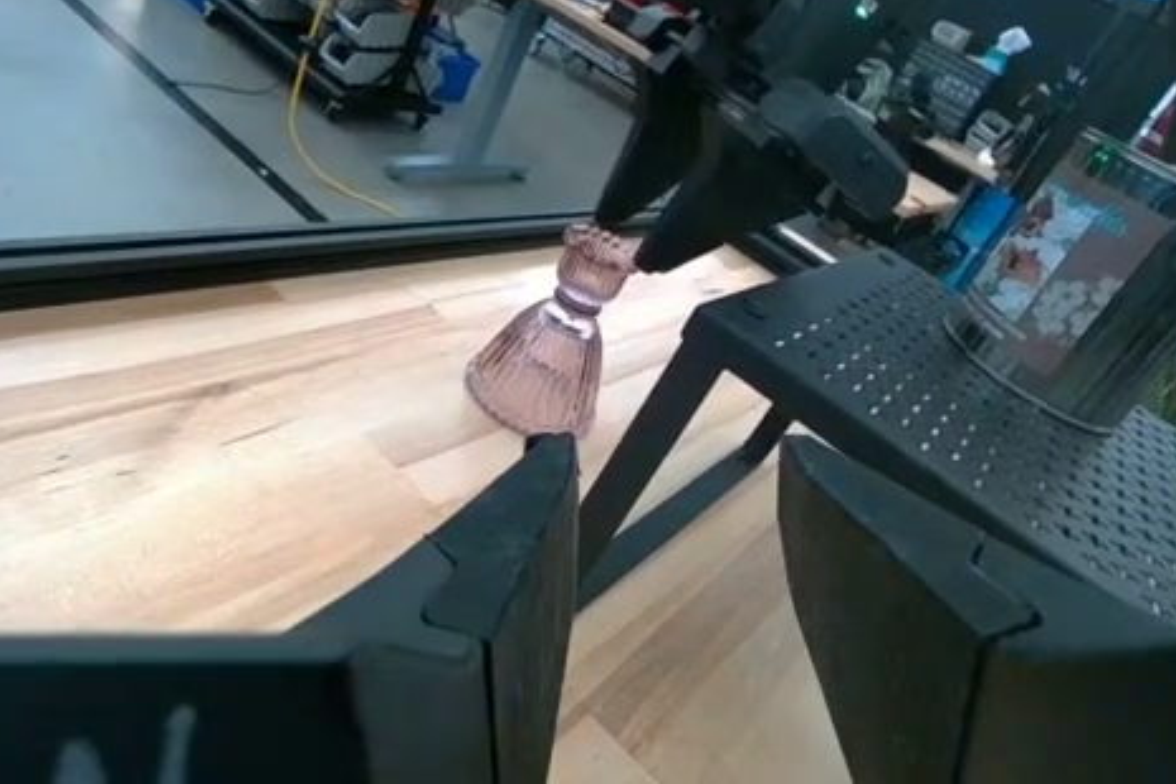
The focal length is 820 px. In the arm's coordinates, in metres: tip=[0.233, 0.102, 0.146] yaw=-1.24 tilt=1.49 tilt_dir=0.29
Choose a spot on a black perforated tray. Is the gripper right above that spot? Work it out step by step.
Black perforated tray: at (1134, 507)
Going straight down, the gripper lands: below the picture
Gap right in the picture ≈ 0.175 m
Gap up in the picture ≈ 0.113 m
Picture right, in the arm's axes = (cos(yaw), sin(yaw)) = (cos(-1.24), sin(-1.24)) = (0.325, -0.946)
Picture up, in the arm's axes = (-sin(yaw), cos(yaw)) = (0.946, 0.325)
Move = gap right × picture right + gap up × picture up = 0.175 × (0.325, -0.946) + 0.113 × (0.946, 0.325) = (0.164, -0.129) m
Goal = tip + move = (0.233, 0.102) + (0.164, -0.129) = (0.397, -0.027) m
Distance to move = √(0.164² + (-0.129)²) = 0.209 m
Lined up (within 0.02 m)? 0.209 ≥ 0.02, so no
